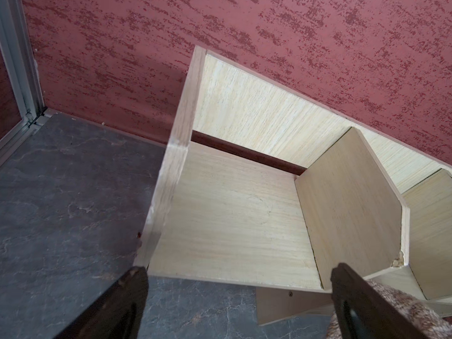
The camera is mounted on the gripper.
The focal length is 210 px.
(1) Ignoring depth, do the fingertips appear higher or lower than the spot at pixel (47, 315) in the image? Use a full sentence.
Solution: The fingertips are higher in the image.
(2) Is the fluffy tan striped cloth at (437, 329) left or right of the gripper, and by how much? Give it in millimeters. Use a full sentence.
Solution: Lining my fingers up with the fluffy tan striped cloth at (437, 329) takes a sideways move of 179 millimeters right.
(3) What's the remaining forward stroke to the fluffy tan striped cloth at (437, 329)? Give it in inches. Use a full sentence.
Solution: The gripper's remaining advance to be level with the fluffy tan striped cloth at (437, 329) is 1.6 inches.
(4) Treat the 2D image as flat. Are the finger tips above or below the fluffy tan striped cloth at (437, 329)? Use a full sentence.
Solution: The finger tips appear above the fluffy tan striped cloth at (437, 329) in the 2D image.
